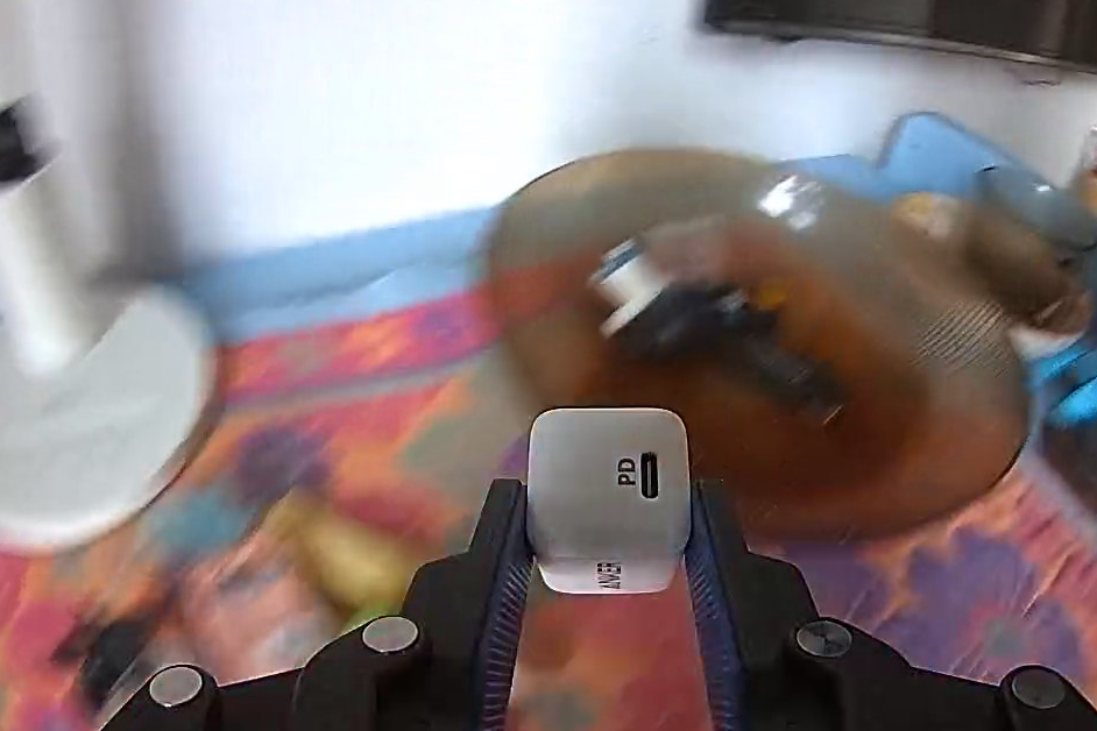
Q1. Would the white plug adapter at (608, 472) go between two walls 0.053m apart? Return JSON.
A1. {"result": true}

Q2. From the camera, how far is the white plug adapter at (608, 472) in metres? Roughly is fine. Return JSON.
A2. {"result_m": 0.12}

